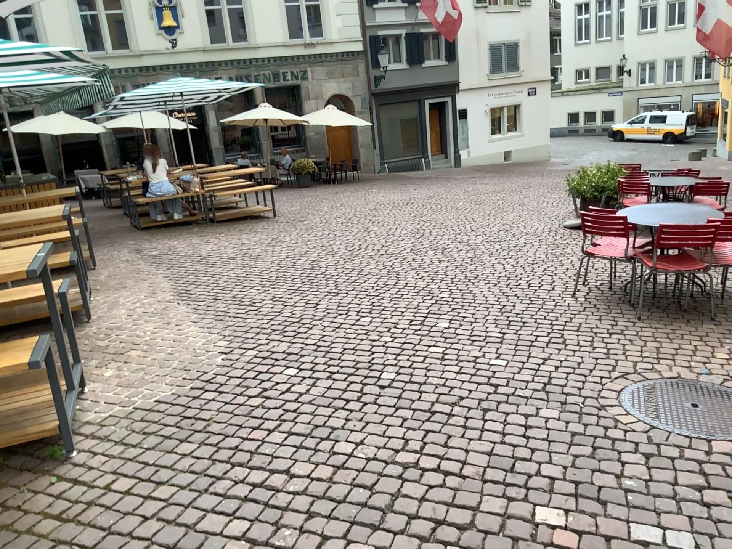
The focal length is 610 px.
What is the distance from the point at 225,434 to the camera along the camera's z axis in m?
3.05

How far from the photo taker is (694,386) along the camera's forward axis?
3473 millimetres

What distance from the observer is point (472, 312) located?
4.91m

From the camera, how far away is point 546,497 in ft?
8.03

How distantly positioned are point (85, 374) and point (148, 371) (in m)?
0.38

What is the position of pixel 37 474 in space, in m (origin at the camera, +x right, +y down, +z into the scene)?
(-1.49, 0.92, 2.80)

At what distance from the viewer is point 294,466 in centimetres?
273

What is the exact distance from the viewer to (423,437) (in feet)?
9.66

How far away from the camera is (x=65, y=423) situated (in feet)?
9.91

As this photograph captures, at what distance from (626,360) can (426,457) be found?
178 cm

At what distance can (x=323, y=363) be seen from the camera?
155 inches

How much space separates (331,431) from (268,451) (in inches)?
13.4

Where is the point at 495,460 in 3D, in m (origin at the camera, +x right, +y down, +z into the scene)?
(0.61, 0.83, 2.73)

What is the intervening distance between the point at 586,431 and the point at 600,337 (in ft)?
4.82

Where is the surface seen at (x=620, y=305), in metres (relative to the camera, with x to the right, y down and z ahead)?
(2.12, 0.25, 4.93)

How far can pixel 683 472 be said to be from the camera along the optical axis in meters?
2.61

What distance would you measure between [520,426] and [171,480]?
1.68m
